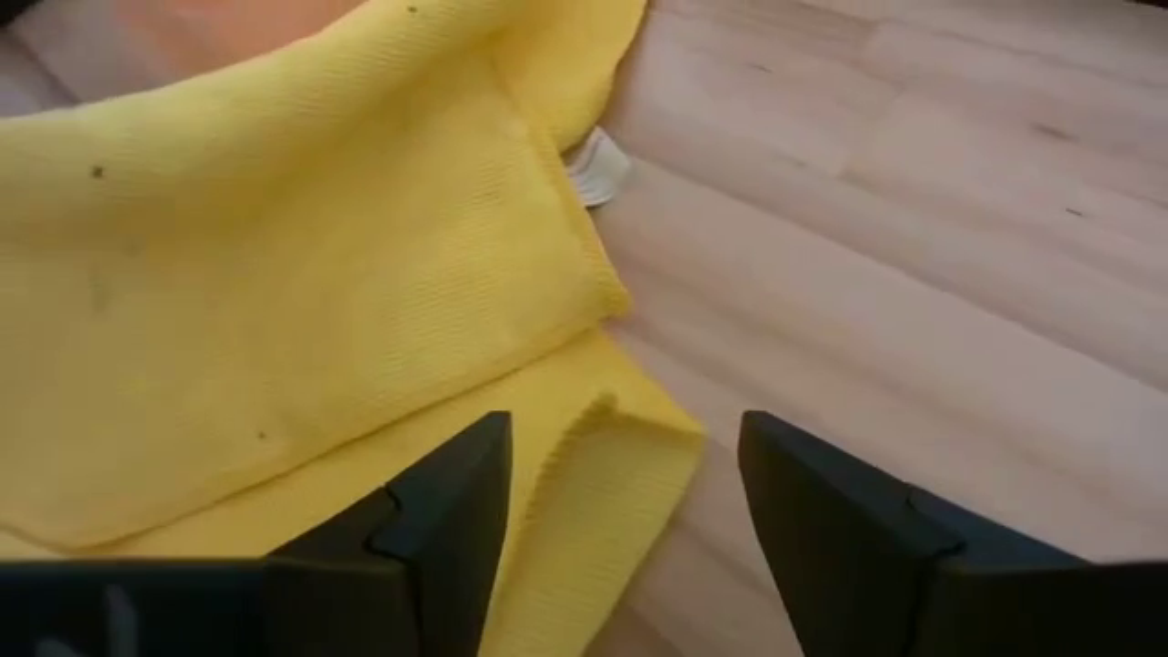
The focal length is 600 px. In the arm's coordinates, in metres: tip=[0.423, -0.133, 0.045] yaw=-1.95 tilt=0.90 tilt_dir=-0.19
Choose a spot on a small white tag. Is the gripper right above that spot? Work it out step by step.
Small white tag: pixel (597, 168)
Spot straight below the gripper: (666, 492)
Error right in the image ≈ -0.017 m
Error up in the image ≈ 0.112 m
Image right, in the arm's axes = (cos(yaw), sin(yaw)) = (cos(-1.95), sin(-1.95)) = (-0.370, -0.929)
Image up, in the arm's axes = (-sin(yaw), cos(yaw)) = (0.929, -0.370)
Move = error right × image right + error up × image up = -0.017 × (-0.370, -0.929) + 0.112 × (0.929, -0.370) = (0.110, -0.026) m
Goal = tip + move = (0.423, -0.133) + (0.110, -0.026) = (0.533, -0.159) m
Distance to move = √(0.110² + (-0.026)²) = 0.113 m
Lined up (within 0.02 m)? 0.113 ≥ 0.02, so no
